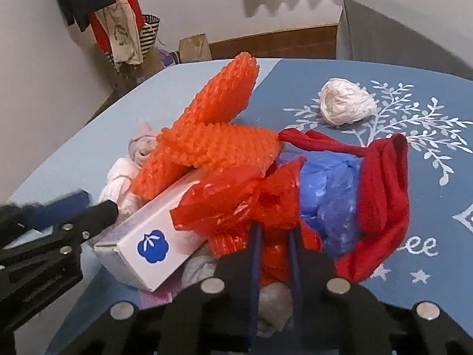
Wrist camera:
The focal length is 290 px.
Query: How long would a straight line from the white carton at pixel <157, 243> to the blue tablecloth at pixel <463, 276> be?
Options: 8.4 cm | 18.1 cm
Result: 18.1 cm
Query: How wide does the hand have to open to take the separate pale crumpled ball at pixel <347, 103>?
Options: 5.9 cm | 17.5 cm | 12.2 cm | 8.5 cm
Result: 5.9 cm
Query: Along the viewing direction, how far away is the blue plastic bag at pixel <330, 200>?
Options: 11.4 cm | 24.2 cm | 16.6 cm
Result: 16.6 cm
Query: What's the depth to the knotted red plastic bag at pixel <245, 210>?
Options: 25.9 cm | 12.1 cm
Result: 12.1 cm
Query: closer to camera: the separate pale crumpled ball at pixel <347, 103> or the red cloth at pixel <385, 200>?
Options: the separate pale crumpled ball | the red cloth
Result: the red cloth
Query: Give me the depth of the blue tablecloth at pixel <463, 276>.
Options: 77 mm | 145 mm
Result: 145 mm
